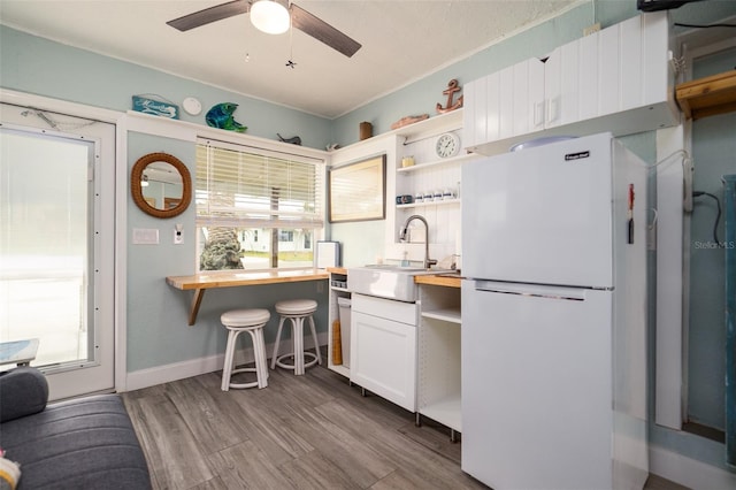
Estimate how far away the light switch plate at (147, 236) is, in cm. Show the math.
Opposite edges: (132, 236), (159, 236)
True size: about 21.9 cm
Size in the image = 159 - 132 = 27 px
Focal length: about 340 px
Distance from the camera = focal length * true size / size in the image = 340 * 21.9 / 27 = 275.8 cm
